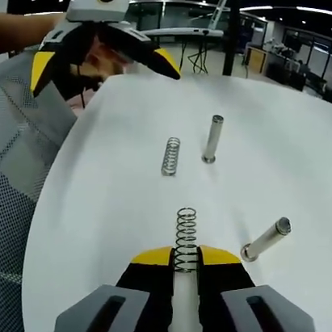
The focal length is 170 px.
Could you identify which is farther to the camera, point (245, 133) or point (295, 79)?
point (295, 79)

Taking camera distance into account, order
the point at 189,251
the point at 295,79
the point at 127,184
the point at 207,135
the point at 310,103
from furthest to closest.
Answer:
the point at 295,79, the point at 310,103, the point at 207,135, the point at 127,184, the point at 189,251

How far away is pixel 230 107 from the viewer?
315 mm

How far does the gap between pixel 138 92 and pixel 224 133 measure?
22.2 cm

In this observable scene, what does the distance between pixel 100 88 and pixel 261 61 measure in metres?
5.26

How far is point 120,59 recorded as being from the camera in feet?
0.68

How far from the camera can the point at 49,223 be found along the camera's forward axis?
13.7 centimetres

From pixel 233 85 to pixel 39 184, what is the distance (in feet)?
1.68

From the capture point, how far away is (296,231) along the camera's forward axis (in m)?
0.13

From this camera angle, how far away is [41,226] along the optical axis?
0.438 ft

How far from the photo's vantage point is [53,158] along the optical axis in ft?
0.71

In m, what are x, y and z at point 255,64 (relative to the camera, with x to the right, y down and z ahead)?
(2.571, -3.077, 3.906)

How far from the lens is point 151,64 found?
180 millimetres

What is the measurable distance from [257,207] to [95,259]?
0.526ft

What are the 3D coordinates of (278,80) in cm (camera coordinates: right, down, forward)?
(318.6, -255.8, 372.6)

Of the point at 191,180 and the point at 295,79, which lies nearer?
the point at 191,180

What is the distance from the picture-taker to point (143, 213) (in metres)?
0.15
